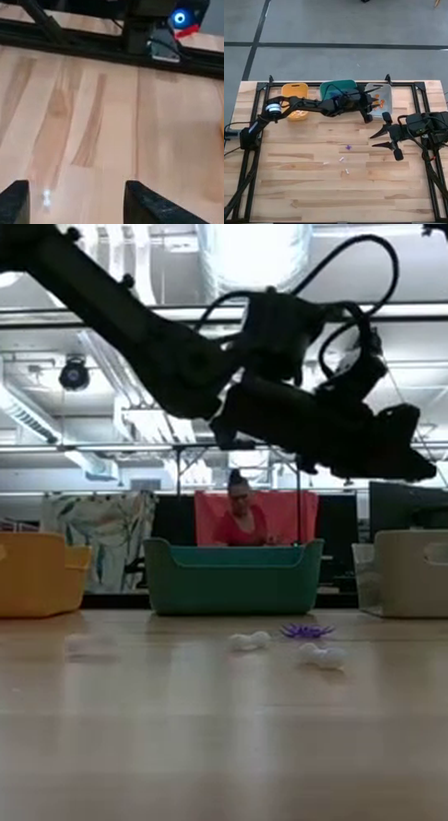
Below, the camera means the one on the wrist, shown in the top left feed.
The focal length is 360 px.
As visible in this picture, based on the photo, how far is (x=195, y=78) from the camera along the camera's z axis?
69.2 centimetres

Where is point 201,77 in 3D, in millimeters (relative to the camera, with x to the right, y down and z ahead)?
(161, -63, 700)

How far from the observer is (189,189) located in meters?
0.47

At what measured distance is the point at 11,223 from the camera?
0.231 ft

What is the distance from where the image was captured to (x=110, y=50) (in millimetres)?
682

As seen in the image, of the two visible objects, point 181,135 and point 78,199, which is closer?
point 78,199

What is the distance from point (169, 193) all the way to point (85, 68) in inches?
11.67

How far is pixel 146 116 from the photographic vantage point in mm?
573

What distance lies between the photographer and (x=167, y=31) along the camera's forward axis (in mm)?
728

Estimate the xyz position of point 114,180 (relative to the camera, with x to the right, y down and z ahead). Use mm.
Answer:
(2, 88, 454)

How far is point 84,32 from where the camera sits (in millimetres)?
710

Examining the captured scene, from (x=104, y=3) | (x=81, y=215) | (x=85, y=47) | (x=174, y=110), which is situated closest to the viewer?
(x=81, y=215)

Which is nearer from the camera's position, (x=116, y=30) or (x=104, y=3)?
(x=116, y=30)

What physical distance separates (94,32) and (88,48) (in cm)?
5.6

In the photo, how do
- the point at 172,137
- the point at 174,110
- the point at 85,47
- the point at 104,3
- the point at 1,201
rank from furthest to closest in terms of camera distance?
the point at 104,3, the point at 85,47, the point at 174,110, the point at 172,137, the point at 1,201

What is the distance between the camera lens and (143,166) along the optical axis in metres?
0.49

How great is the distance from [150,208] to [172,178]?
401mm

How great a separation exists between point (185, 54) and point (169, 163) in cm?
28.9

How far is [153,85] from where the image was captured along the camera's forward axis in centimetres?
64.9

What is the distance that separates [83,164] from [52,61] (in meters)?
0.26

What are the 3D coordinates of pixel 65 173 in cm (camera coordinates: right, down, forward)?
(-5.9, 7.8, 44.8)

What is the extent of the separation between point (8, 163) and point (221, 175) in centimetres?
28.4

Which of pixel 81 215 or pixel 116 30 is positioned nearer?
pixel 81 215
